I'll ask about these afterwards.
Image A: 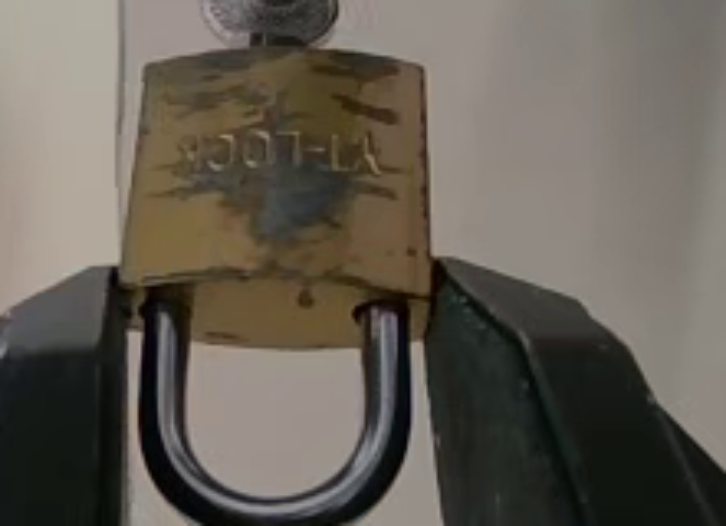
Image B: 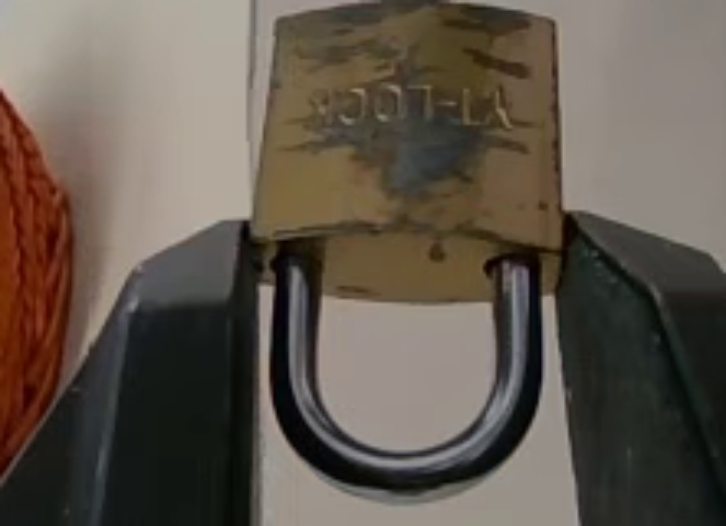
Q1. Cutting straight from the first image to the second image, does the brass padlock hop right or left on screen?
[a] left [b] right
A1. b

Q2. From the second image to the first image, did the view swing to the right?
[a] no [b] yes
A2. b

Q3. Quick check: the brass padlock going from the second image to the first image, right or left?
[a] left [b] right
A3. a

